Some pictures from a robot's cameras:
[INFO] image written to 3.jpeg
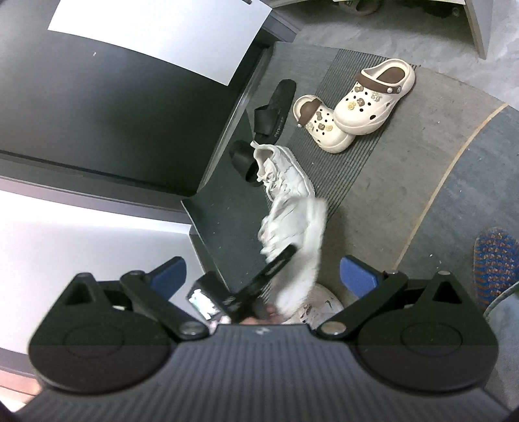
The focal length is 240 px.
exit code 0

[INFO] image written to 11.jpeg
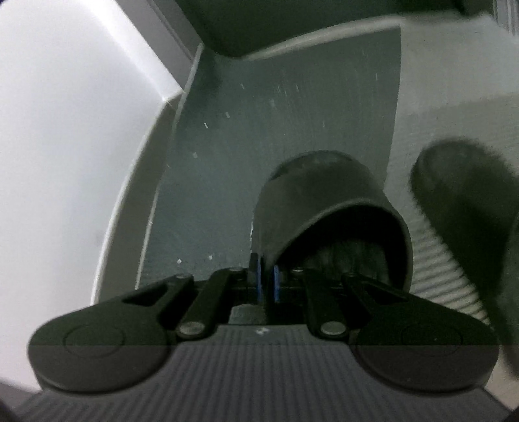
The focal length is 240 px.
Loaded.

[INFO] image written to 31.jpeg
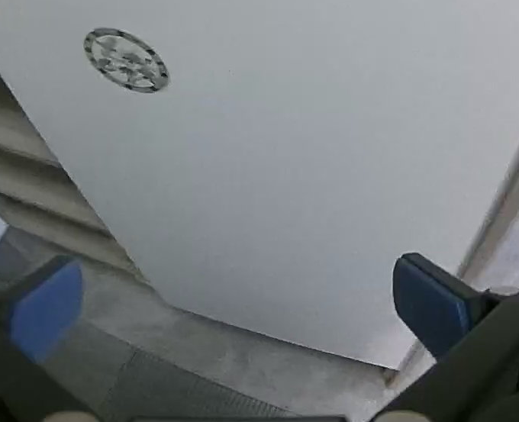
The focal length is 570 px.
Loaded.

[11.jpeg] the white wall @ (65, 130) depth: 311 mm
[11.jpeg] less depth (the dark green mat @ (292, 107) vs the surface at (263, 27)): the dark green mat @ (292, 107)
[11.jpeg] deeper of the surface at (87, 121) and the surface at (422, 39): the surface at (422, 39)
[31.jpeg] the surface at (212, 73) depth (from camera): 339 mm
